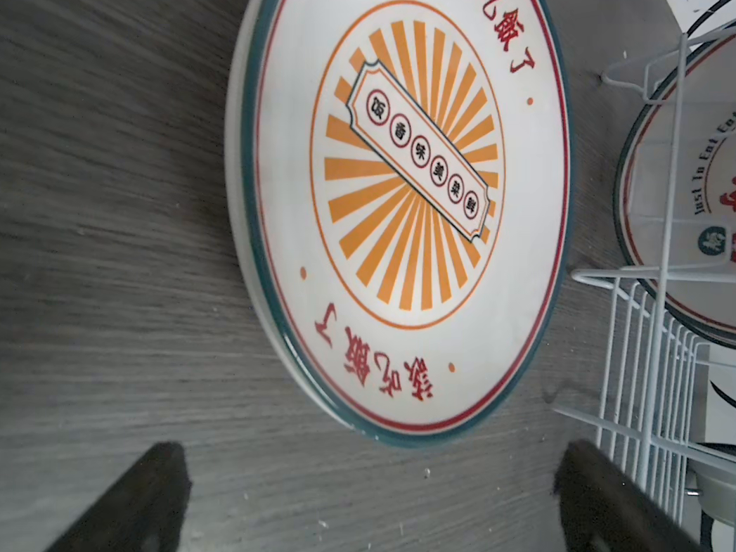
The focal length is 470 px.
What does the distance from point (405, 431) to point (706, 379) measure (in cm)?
64.0

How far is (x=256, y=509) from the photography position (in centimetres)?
16.7

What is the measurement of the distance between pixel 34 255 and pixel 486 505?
246mm

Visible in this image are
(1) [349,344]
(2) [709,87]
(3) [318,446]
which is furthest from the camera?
(2) [709,87]

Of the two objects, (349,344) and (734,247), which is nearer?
(349,344)

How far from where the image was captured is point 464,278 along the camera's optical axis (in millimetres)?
218

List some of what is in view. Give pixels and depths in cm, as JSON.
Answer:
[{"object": "red-lettered plate", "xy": [734, 165], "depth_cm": 30.0}]

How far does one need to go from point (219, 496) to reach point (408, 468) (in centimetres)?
9.4

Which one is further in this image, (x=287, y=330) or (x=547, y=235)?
(x=547, y=235)

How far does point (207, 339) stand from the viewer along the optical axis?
0.147 metres

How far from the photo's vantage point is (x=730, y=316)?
27.7cm

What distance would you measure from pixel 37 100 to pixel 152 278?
0.051m

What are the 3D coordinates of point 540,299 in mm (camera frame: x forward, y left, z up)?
(238, -85, -9)

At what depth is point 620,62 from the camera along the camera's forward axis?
0.363 m

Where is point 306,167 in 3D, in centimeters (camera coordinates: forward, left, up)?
(15.0, 2.0, 3.4)

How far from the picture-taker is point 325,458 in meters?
0.187

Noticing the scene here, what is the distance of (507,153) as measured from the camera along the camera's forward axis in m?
0.230

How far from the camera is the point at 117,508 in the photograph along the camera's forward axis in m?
0.084
